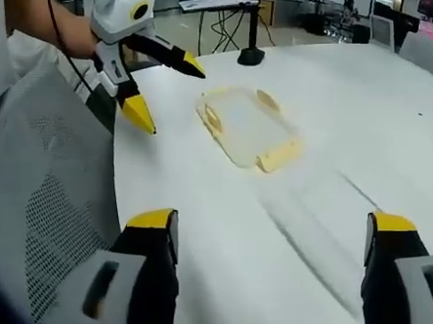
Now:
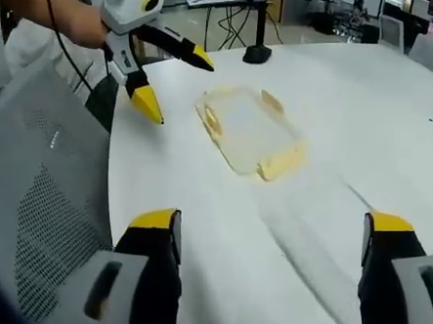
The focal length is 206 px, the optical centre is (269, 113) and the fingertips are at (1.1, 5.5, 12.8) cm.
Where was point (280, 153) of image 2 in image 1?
[278, 147]
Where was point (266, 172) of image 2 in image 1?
[265, 164]
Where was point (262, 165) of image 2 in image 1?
[261, 158]
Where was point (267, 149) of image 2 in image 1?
[265, 144]
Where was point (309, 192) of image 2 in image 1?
[306, 182]
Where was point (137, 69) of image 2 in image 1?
[127, 79]
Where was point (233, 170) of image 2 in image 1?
[233, 163]
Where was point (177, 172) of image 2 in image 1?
[180, 168]
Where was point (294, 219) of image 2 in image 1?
[294, 205]
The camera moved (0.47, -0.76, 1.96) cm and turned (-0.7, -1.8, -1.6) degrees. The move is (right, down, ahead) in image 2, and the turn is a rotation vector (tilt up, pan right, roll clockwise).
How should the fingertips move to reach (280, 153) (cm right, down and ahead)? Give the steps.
Same point in image 1: (278, 147)
Lens distortion: small
Corrected for the turn = (278, 147) rotated by (0.7, 1.8, 1.6) degrees = (284, 145)
Parallax in y = 145 − 153 = -8 px, too small to triangulate
Depth by eye ≈ 26.0 cm
Right of the camera = (x − centre x) × depth / focal length = (280 − 269) × 26.0 / 206 = 1.4 cm
Down from the camera = (y − centre y) × depth / focal length = (153 − 113) × 26.0 / 206 = 5.0 cm
Offset = (right, down, depth) − fingertips = (1.4, 5.0, 26.0) − (1.1, 5.5, 12.8) = (0.3, -0.5, 13.2) cm
Between the fingers? no
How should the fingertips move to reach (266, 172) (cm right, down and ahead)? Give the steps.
Same point in image 1: (265, 164)
Lens distortion: small
Corrected for the turn = (265, 164) rotated by (0.7, 1.8, 1.6) degrees = (270, 161)
Parallax in y = 161 − 172 = -11 px
Pixels from centre = 161 − 113 = 48 px
Depth = (focal length × move down − pixels from centre × move ahead) / parallax = (206 × (-0.76) − 48 × 1.96) / (-11) = (-156.56 − 94.08) / (-11) = -250.64 / (-11) = 22.8 cm
Right of the camera ≈ -0.3 cm
Down from the camera ≈ 6.7 cm
Offset = (right, down, depth) − fingertips = (-0.3, 6.7, 22.8) − (1.1, 5.5, 12.8) = (-1.4, 1.2, 10.0) cm
Between the fingers? no
